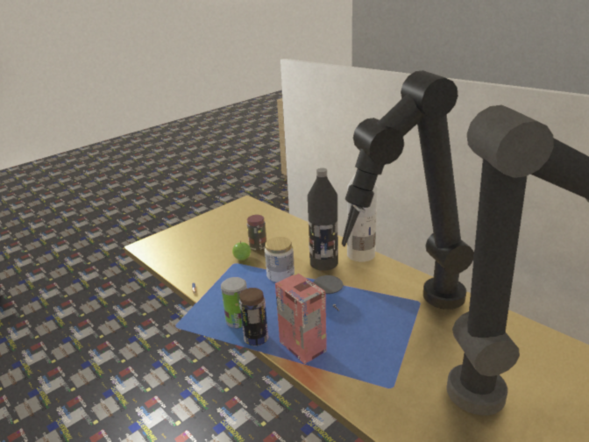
Q: Looking at this photo, what's the depth of the coaster @ [329, 283]?
A: The coaster @ [329, 283] lies at roughly 143 centimeters from the camera.
Q: Pixel [537, 191] to the jar @ [279, 259], how far?
A: The segment joining pixel [537, 191] and the jar @ [279, 259] has a length of 73 centimeters.
Q: How far is it from the coaster @ [329, 283] over to pixel [460, 353]?
A: The estimated distance from pixel [460, 353] to the coaster @ [329, 283] is 41 centimeters.
Q: I'm trying to figure out if pixel [331, 174] or the jar @ [279, 259] is closer to the camera. Which?
A: Looking at pixel [331, 174] and the jar @ [279, 259], the camera sits closer to the jar @ [279, 259].
Q: Estimate the distance that separates pixel [557, 296] and pixel [331, 174].
A: Pixel [331, 174] lies at a distance from pixel [557, 296] of about 88 centimeters.
Q: Given 200 centimeters, is pixel [537, 191] nearer the camera than that? (yes/no)
A: Yes.
Q: Distance from camera: which is greater, pixel [460, 353] or pixel [476, 167]?
A: Looking at pixel [460, 353] and pixel [476, 167], the one further back is pixel [476, 167].
